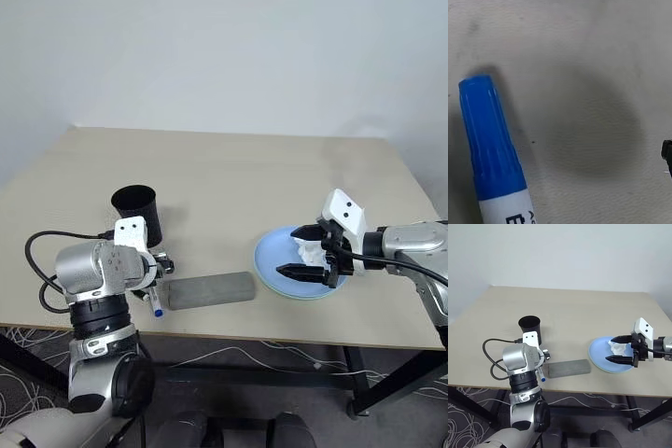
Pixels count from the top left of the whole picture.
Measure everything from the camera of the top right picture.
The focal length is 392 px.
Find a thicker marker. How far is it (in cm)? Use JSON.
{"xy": [505, 215], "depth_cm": 10.0}
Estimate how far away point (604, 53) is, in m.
0.12
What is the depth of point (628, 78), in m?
0.12
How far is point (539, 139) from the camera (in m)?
0.12
